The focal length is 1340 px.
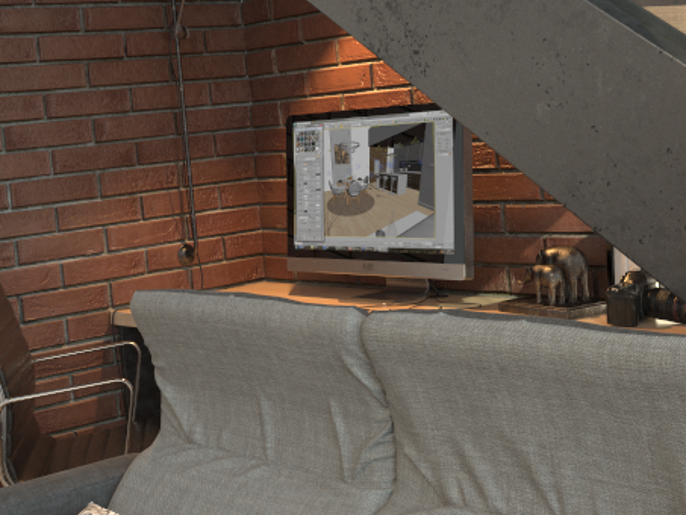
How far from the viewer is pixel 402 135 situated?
11.9 feet

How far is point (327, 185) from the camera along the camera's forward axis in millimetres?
3853

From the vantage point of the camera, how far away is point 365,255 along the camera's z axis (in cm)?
375

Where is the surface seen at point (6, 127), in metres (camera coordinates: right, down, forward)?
(-0.96, -0.37, 3.77)

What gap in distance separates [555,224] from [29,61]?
1559 millimetres

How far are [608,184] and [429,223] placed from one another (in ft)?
5.64

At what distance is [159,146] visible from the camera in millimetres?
4115

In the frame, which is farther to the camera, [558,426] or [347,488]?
[347,488]

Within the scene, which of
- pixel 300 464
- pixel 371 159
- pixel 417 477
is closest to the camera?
pixel 417 477

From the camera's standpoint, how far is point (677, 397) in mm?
1632

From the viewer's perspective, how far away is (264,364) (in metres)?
2.26

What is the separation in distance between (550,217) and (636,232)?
167cm

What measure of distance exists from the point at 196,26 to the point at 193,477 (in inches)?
84.6

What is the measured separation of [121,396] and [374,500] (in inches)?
82.4

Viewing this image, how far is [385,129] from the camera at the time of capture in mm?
3668

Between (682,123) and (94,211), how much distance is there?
8.25 feet

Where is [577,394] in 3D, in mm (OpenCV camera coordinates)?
(296, 172, 1755)

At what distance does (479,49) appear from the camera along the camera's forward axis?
1.97m

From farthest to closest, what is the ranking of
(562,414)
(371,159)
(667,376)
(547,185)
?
(371,159), (547,185), (562,414), (667,376)

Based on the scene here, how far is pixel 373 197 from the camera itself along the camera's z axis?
146 inches

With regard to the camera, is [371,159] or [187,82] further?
[187,82]

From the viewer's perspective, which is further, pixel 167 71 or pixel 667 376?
pixel 167 71

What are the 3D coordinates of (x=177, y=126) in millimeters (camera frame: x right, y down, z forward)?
(-516, -409, 4163)
